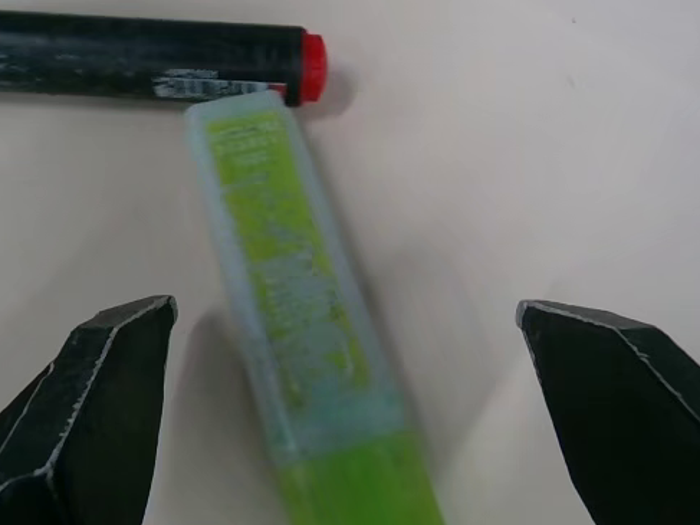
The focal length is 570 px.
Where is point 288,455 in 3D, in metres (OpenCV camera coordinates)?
(-0.011, 0.033, 0.097)

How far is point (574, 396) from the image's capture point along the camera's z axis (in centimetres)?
8.8

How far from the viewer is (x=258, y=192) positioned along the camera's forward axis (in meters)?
0.119

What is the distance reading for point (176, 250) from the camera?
0.121 metres

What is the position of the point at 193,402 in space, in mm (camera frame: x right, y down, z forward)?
(-30, 27, 108)

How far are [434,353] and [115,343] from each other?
6.9 cm

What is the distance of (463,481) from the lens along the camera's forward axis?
0.111 m

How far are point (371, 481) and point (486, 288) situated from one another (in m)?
0.053

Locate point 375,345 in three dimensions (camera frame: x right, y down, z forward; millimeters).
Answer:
(5, 16, 110)

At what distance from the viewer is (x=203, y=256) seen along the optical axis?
4.79 inches

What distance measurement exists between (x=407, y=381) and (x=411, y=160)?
5.6 cm

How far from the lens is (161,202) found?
0.126 m

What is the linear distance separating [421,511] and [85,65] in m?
0.116

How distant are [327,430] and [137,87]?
3.46 inches

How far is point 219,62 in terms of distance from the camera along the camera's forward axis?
12.8cm

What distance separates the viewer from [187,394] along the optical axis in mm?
108

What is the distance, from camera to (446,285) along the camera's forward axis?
129 millimetres

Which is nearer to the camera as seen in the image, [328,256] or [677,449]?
[677,449]

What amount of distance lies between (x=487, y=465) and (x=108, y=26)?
12.6cm

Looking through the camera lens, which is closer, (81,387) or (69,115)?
(81,387)
